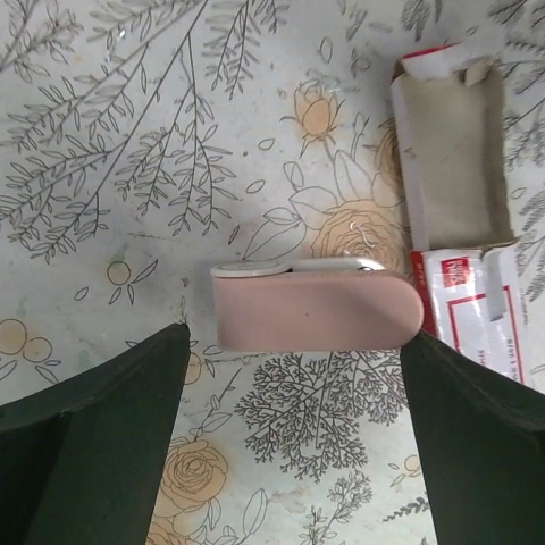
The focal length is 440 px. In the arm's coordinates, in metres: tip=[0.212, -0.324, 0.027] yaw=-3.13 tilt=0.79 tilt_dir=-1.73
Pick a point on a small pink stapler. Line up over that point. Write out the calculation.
Small pink stapler: pixel (329, 303)
Where the gripper would land: (292, 333)
Offset right in the image ≈ 0.007 m
Offset up in the image ≈ 0.013 m
Image right, in the arm's axes = (cos(yaw), sin(yaw)) = (cos(-3.13), sin(-3.13)) = (-1.000, -0.012)
Image up, in the arm's axes = (-sin(yaw), cos(yaw)) = (0.012, -1.000)
Move = offset right × image right + offset up × image up = 0.007 × (-1.000, -0.012) + 0.013 × (0.012, -1.000) = (-0.007, -0.013) m
Target = tip + move = (0.212, -0.324) + (-0.007, -0.013) = (0.205, -0.337) m
Length of the move = √((-0.007)² + (-0.013)²) = 0.015 m
Lined up already (within 0.02 m)? 0.015 < 0.02, so yes
